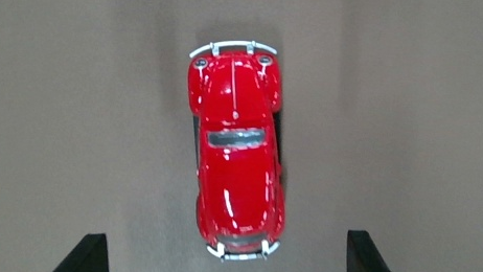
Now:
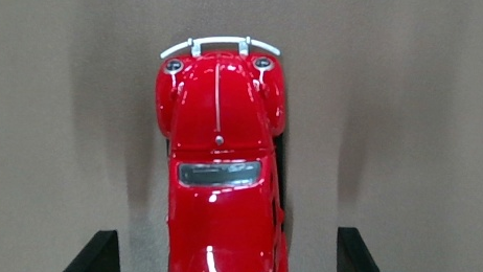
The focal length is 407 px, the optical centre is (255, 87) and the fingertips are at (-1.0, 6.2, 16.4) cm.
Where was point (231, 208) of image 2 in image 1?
[244, 162]
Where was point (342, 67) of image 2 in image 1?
[322, 61]
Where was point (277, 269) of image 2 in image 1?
[277, 208]
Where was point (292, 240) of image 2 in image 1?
[286, 192]
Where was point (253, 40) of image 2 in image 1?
[257, 43]
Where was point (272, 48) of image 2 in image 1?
[271, 49]
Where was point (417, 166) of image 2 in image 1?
[380, 136]
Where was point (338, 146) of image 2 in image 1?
[320, 120]
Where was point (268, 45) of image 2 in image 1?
[268, 46]
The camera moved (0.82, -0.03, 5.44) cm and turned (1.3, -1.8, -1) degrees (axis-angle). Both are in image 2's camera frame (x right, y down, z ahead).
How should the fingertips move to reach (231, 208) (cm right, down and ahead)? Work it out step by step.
Same point in image 1: (244, 162)
Lens distortion: small
Without the rotation = (244, 162) rotated by (-1.3, 1.8, 1) degrees = (255, 171)
Disparity in y = 171 − 208 = -37 px
Pixels from centre = 171 − 87 = 84 px
Depth = (focal length × move down − pixels from centre × move ahead) / disparity = (407 × (-0.03) − 84 × 5.44) / (-37) = (-12.21 − 456.96) / (-37) = -469.17 / (-37) = 12.7 cm
Right of the camera = (x − centre x) × depth / focal length = (231 − 255) × 12.7 / 407 = -0.7 cm
Down from the camera = (y − centre y) × depth / focal length = (208 − 87) × 12.7 / 407 = 3.8 cm
Offset = (right, down, depth) − fingertips = (-0.7, 3.8, 12.7) − (-1.0, 6.2, 16.4) = (0.3, -2.4, -3.7) cm
Between the fingers? no
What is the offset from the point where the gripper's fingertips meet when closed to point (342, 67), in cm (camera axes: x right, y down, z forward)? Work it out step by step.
Same point in image 1: (322, 61)
Lens distortion: small
Without the rotation = (322, 61) rotated by (-1.3, 1.8, 1) degrees = (335, 71)
Disparity in x = 335 − 342 = -7 px, too small to triangulate
Estimated depth ≈ 15.7 cm
Right of the camera = (x − centre x) × depth / focal length = (342 − 255) × 15.7 / 407 = 3.4 cm
Down from the camera = (y − centre y) × depth / focal length = (67 − 87) × 15.7 / 407 = -0.8 cm
Offset = (right, down, depth) − fingertips = (3.4, -0.8, 15.7) − (-1.0, 6.2, 16.4) = (4.4, -7.0, -0.7) cm
Between the fingers? no
